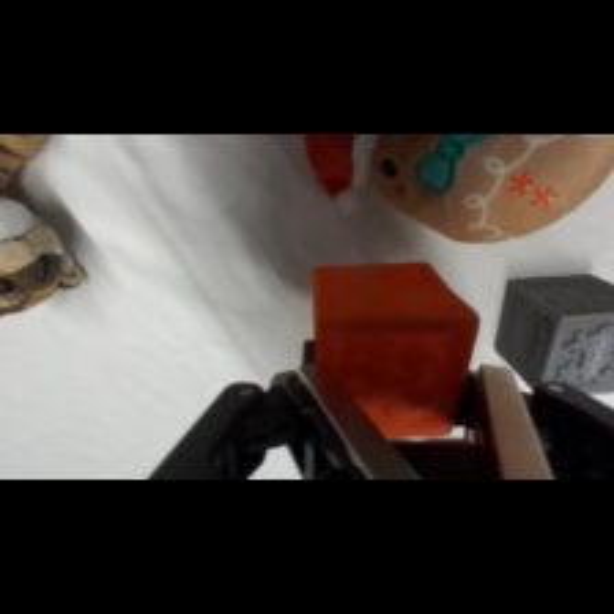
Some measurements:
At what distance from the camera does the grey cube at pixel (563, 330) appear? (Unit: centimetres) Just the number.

18

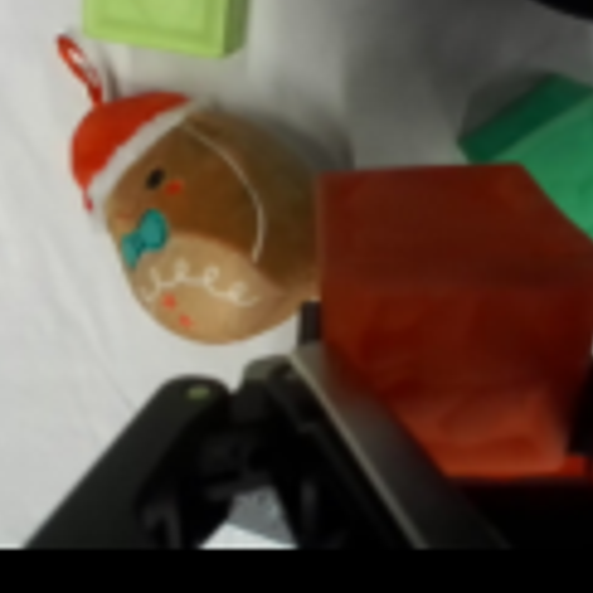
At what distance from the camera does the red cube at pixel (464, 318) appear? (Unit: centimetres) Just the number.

11

